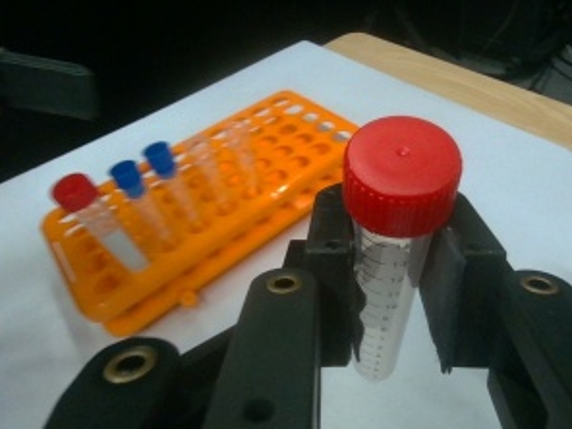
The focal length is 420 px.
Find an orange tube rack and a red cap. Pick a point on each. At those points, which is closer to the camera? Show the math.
Orange tube rack: pixel (298, 134), depth: about 36.3 cm
Red cap: pixel (400, 161), depth: about 7.5 cm
Depths: 7.5 < 36.3
Closer to the camera: red cap
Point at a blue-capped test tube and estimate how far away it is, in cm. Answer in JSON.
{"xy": [124, 172], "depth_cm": 24.0}
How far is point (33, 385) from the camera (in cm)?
27.5
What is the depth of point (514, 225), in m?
0.325
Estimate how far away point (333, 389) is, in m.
0.252
